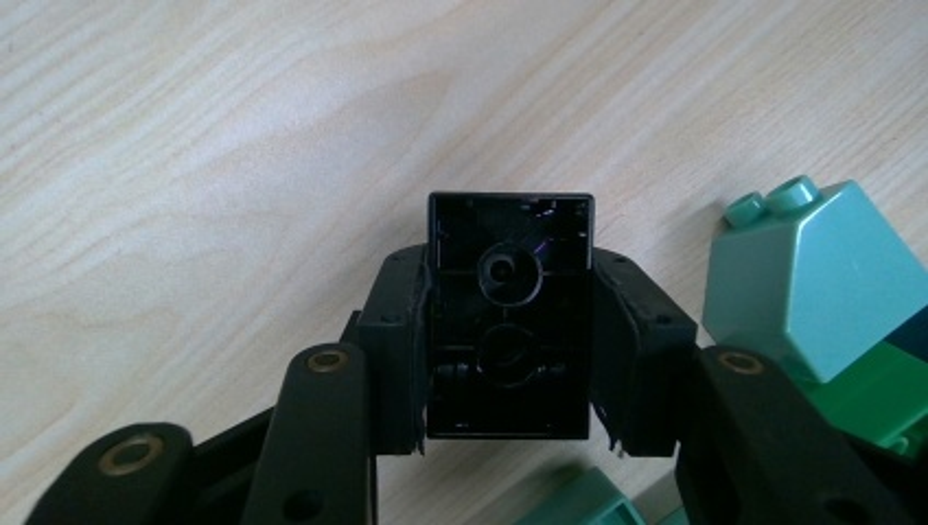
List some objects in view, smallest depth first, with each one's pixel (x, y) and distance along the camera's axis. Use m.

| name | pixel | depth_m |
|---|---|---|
| green toy block | [880, 399] | 0.094 |
| teal toy block | [808, 278] | 0.095 |

